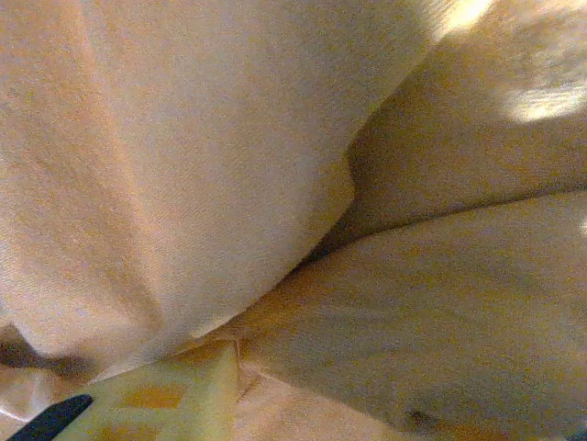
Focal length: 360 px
<question>Is the surface at (386, 105) less than 7.1 in away from where the picture was taken?
a. No
b. Yes</question>
<answer>b</answer>
<question>Estimate the distance between the camera and the surface at (498, 207).
a. 4.3 in
b. 2.9 in
c. 6.3 in</question>
<answer>b</answer>
<question>For this image, determine the depth of the surface at (555, 210).
a. 1.3 in
b. 0.3 in
c. 2.8 in
d. 0.6 in</question>
<answer>c</answer>
<question>Please tell me the depth of the surface at (567, 118) as seen from the camera.
a. 1.3 in
b. 2.7 in</question>
<answer>b</answer>
